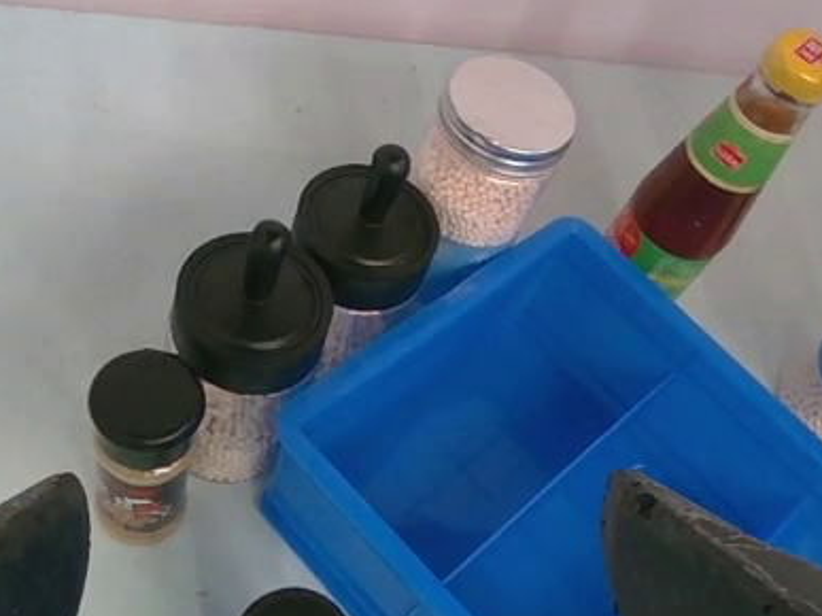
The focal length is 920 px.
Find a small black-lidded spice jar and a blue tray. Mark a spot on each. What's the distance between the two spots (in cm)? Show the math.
Small black-lidded spice jar: pixel (145, 400), depth ≈ 32.5 cm
Blue tray: pixel (551, 379), depth ≈ 49.1 cm
Offset across the image ≈ 18.1 cm
Depth offset = 49.1 - 32.5 = 16.6 cm
Total distance = sqrt(offset across the image^2 + depth offset^2) = sqrt(18.1^2 + 16.6^2) = 24.6 cm
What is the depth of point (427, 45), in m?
0.621
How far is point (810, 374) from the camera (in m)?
0.504
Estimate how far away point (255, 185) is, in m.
0.522
